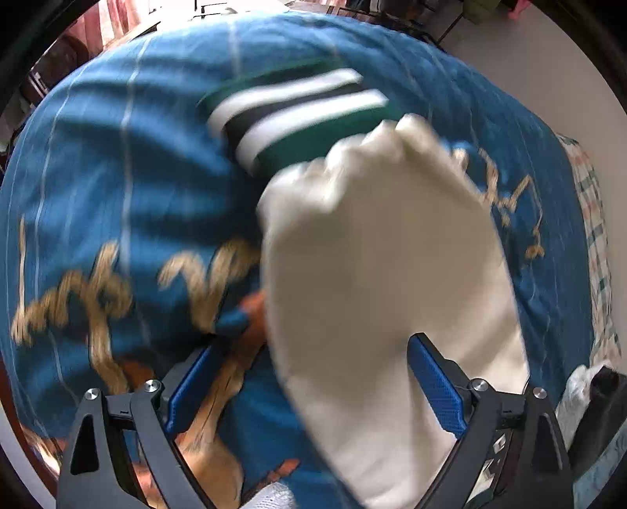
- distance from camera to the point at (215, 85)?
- Approx. 0.088 meters
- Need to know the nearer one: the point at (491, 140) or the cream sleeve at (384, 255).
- The cream sleeve at (384, 255)
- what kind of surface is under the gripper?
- it's a blue quilted cover with gold lettering and an orange and tan print on it.
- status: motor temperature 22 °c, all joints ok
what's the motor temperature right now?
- 22 °c
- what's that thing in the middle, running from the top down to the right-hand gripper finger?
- it looks like a cream sleeve with a striped knit cuff at the end.
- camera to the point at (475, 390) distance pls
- Approx. 0.061 meters
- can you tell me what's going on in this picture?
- a black gripper with blue pads is reaching toward a cream piece of clothing with a green, black and white striped cuff, lying on a blue printed cover.
